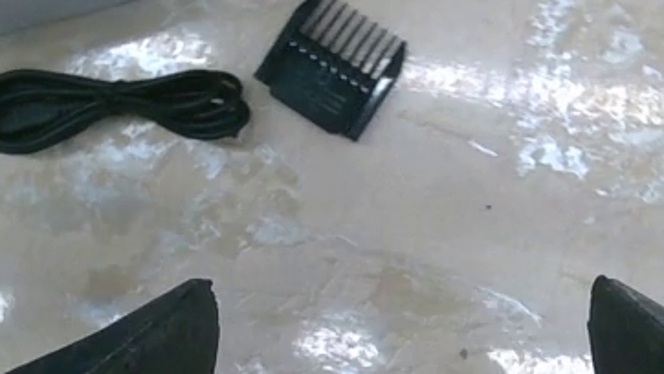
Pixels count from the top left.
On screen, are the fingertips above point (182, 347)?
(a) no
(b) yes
(b)
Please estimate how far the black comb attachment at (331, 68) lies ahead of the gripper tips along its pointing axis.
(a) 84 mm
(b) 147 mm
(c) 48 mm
(b)
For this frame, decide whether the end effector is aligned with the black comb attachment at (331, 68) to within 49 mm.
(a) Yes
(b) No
(b)
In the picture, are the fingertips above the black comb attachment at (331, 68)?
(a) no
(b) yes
(a)
